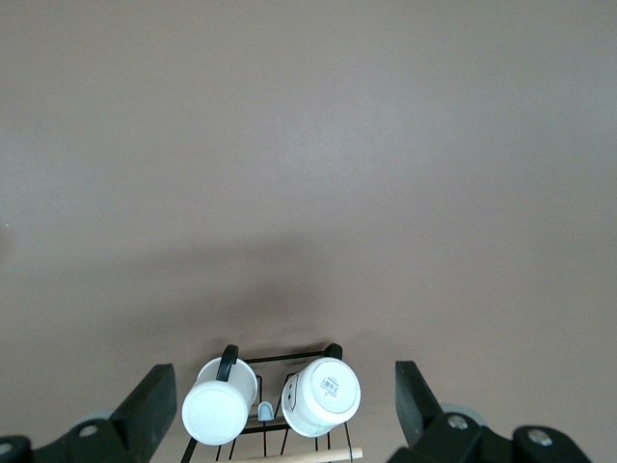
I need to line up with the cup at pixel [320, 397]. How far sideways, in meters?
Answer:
right: 0.026
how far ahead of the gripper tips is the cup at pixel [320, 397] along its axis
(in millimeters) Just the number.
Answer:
304
